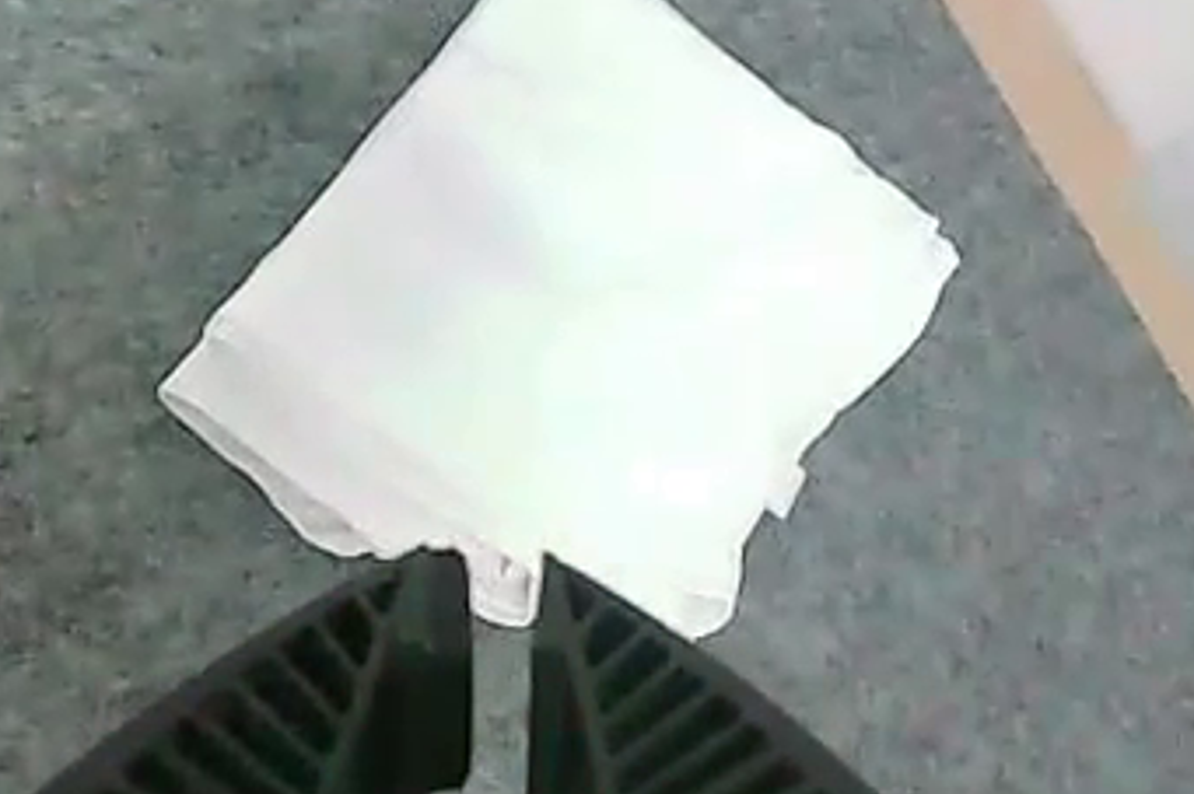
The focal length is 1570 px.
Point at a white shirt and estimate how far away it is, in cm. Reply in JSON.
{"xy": [579, 288], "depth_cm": 39.6}
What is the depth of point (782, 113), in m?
0.437
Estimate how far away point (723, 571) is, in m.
0.378
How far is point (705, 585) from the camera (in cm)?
37.4
